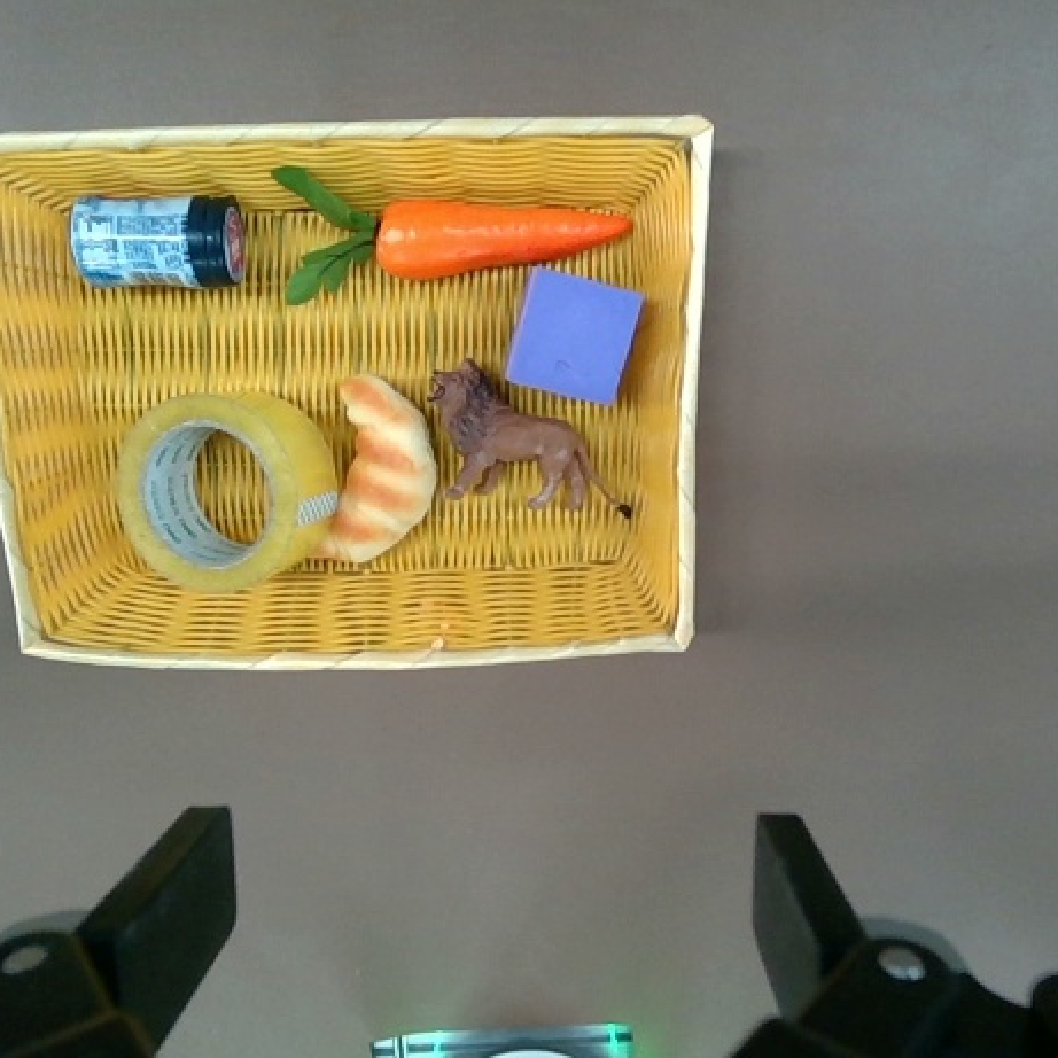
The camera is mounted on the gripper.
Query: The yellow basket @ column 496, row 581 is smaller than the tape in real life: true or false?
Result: false
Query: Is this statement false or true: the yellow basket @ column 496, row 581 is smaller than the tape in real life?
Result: false
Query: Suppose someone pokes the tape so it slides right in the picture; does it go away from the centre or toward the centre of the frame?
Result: toward the centre
